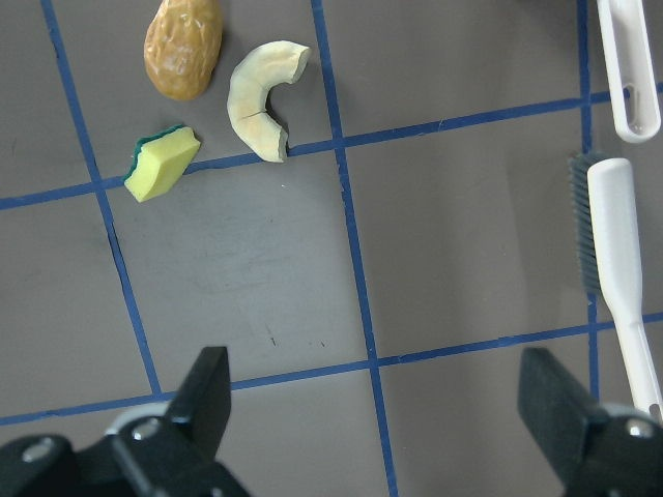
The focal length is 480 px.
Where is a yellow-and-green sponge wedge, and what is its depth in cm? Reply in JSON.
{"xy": [162, 164], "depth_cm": 41.2}
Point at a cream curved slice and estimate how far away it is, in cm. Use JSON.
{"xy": [261, 109], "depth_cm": 43.0}
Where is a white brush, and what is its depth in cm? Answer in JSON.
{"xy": [617, 249], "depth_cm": 42.8}
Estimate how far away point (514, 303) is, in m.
0.493
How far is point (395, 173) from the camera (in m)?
0.469
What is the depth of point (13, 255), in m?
0.477
